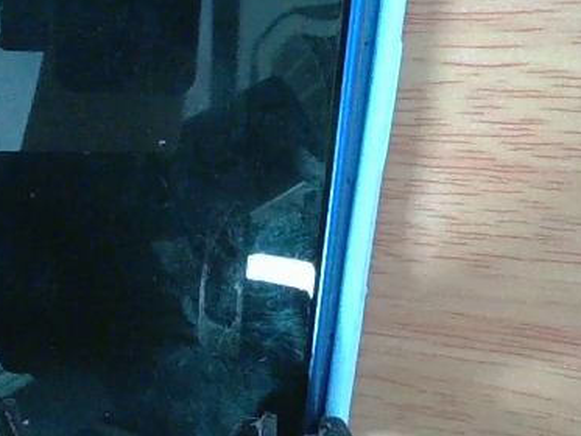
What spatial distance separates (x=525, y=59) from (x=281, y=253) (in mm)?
43

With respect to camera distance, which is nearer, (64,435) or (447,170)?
(447,170)

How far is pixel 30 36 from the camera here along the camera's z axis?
0.315 feet

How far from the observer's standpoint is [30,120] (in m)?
0.100

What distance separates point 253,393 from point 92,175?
4.3 cm

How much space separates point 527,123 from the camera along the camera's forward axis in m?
0.085

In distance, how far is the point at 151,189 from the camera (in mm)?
94

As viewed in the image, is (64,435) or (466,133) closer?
(466,133)

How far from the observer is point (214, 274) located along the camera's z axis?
0.307ft

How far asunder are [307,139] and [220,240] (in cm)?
2.1

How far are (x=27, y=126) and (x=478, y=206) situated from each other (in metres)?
0.073

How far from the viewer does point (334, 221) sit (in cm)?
8.5

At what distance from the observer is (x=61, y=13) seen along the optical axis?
93 mm

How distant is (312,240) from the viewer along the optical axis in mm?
86

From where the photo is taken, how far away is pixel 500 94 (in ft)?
0.280

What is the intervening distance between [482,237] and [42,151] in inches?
2.80

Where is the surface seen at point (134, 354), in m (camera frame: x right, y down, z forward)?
(-0.026, 0.023, 0.103)

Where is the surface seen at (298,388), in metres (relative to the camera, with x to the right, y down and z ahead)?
(0.001, 0.026, 0.092)

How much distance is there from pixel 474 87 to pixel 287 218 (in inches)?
1.26

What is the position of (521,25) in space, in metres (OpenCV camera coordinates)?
(0.031, -0.026, 0.083)

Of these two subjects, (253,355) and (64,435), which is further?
(64,435)
